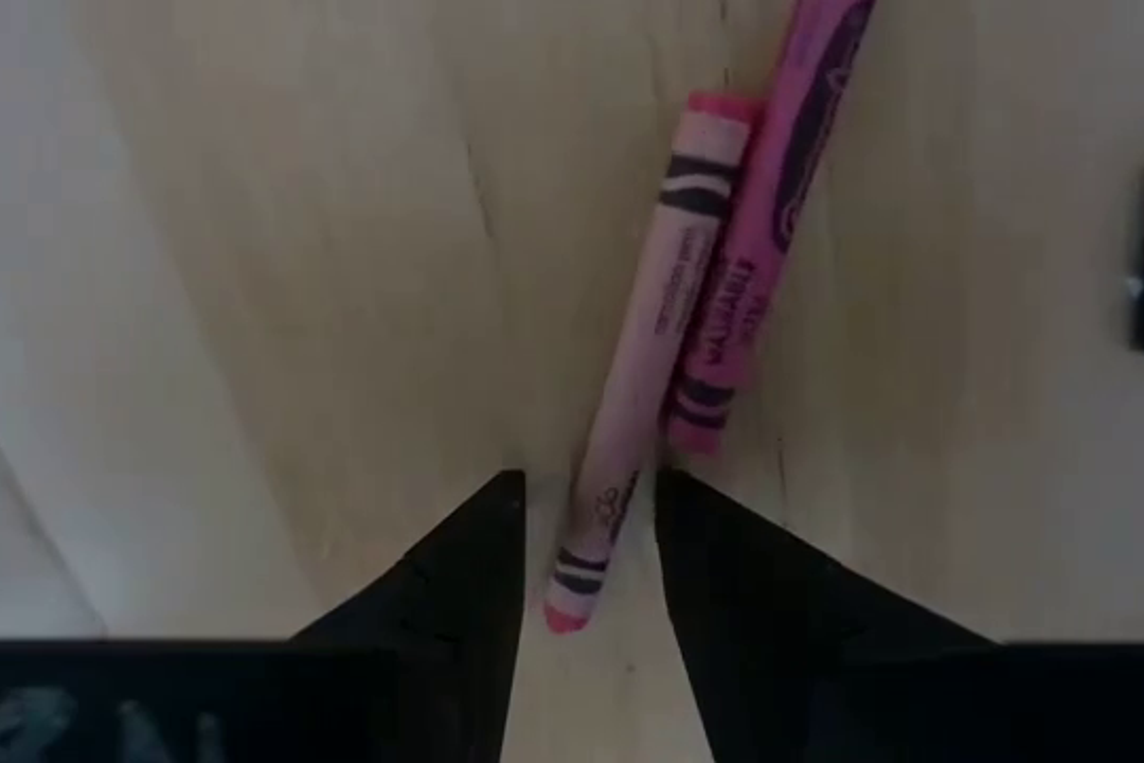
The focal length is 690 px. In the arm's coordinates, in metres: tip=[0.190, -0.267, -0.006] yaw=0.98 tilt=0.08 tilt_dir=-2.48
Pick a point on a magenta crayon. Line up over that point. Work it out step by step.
Magenta crayon: pixel (763, 234)
Going straight down, the gripper lands at: (604, 506)
Gap right in the picture ≈ 0.019 m
Gap up in the picture ≈ 0.043 m
Picture right, in the arm's axes = (cos(yaw), sin(yaw)) = (cos(0.98), sin(0.98)) = (0.557, 0.830)
Picture up, in the arm's axes = (-sin(yaw), cos(yaw)) = (-0.830, 0.557)
Move = gap right * picture right + gap up * picture up = 0.019 * (0.557, 0.830) + 0.043 * (-0.830, 0.557) = (-0.025, 0.040) m
New position = tip + move = (0.190, -0.267) + (-0.025, 0.040) = (0.165, -0.227) m
Distance to move = sqrt((-0.025)^2 + 0.040^2) = 0.047 m
Already lined up (within 0.02 m)? 0.047 >= 0.02, so no
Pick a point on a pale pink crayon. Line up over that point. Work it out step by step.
Pale pink crayon: pixel (638, 382)
Going straight down, the gripper lands at: (604, 506)
Gap right in the picture ≈ 0.004 m
Gap up in the picture ≈ 0.021 m
Picture right, in the arm's axes = (cos(yaw), sin(yaw)) = (cos(0.98), sin(0.98)) = (0.557, 0.830)
Picture up, in the arm's axes = (-sin(yaw), cos(yaw)) = (-0.830, 0.557)
Move = gap right * picture right + gap up * picture up = 0.004 * (0.557, 0.830) + 0.021 * (-0.830, 0.557) = (-0.015, 0.015) m
New position = tip + move = (0.190, -0.267) + (-0.015, 0.015) = (0.175, -0.252) m
Distance to move = sqrt((-0.015)^2 + 0.015^2) = 0.021 m
Already lined up (within 0.02 m)? 0.021 >= 0.02, so no
